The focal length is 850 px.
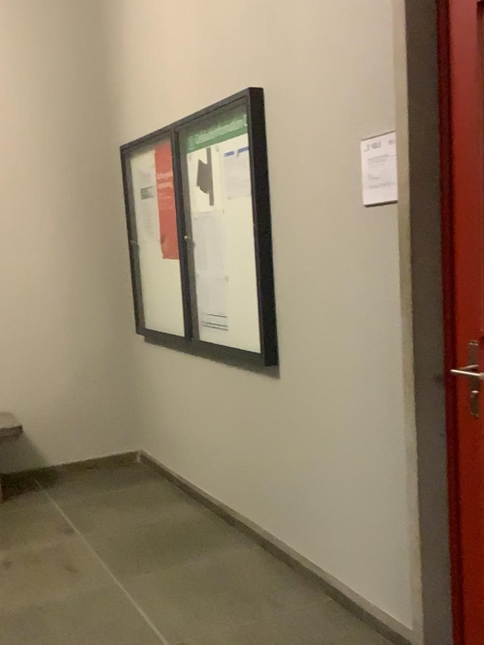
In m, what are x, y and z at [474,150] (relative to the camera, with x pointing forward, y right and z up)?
(2.37, 0.64, 0.47)

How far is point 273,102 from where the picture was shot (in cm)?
342

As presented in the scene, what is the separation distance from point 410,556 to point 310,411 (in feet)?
2.67

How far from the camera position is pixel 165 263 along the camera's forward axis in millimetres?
4852

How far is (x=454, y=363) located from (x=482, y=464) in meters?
0.31

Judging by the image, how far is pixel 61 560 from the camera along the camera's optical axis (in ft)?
12.9

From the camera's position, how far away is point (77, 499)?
4.85m

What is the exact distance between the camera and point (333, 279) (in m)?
3.11

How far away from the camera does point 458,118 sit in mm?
2447

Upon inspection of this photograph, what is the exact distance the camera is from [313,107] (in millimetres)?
3129

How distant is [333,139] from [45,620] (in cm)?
211

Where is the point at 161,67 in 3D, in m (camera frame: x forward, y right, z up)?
(4.67, -0.42, 1.35)

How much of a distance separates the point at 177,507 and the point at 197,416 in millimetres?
511

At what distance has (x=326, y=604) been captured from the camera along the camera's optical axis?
10.6 feet

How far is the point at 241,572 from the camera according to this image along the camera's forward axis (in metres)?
3.62

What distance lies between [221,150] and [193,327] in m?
0.98

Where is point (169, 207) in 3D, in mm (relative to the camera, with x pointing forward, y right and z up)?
(4727, -392, 623)
